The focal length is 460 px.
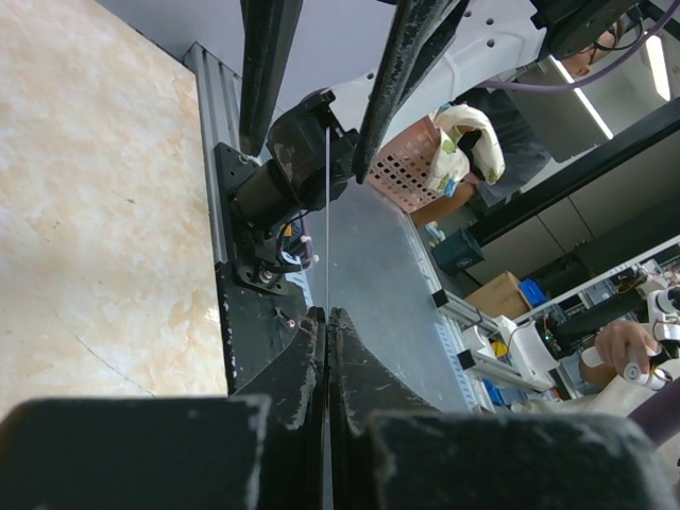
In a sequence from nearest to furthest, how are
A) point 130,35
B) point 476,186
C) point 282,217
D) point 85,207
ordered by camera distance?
point 85,207, point 282,217, point 130,35, point 476,186

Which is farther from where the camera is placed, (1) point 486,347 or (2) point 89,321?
(1) point 486,347

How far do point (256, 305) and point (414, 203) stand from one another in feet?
2.103

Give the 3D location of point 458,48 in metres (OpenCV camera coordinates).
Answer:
(0.103, -0.181, 0.403)

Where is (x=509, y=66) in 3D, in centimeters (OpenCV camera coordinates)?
(15.2, -17.0, 41.6)

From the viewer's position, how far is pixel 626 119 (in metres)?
4.097

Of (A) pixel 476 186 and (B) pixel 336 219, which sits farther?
(A) pixel 476 186

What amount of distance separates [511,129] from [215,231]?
44.65 inches

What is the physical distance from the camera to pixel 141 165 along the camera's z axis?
418 mm

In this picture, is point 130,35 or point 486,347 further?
point 486,347

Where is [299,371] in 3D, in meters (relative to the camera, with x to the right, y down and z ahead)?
(-0.008, 0.023, 0.090)

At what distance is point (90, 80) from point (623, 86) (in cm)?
483.0

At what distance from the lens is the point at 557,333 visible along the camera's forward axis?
99.2 cm

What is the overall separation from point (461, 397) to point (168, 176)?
1.787 ft

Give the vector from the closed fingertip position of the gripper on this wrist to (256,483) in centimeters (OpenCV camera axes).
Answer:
(-0.2, -0.3, -11.7)

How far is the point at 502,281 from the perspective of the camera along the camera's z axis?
363.0 centimetres

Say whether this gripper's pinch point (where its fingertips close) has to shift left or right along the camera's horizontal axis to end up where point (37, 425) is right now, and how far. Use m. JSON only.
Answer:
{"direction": "left", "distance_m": 0.018}

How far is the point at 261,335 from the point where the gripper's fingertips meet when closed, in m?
0.284

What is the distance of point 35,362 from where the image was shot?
0.252m

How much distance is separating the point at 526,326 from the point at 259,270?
0.752 m

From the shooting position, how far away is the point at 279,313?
457 mm

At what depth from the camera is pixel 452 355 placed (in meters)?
0.786

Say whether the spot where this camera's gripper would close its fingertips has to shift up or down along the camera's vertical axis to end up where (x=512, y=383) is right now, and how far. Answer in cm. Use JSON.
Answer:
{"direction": "down", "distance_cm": 23.3}

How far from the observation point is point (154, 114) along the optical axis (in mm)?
477

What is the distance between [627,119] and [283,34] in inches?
191.12

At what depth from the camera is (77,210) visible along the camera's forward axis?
1.084 ft

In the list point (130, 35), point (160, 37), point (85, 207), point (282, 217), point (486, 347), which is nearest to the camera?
point (85, 207)
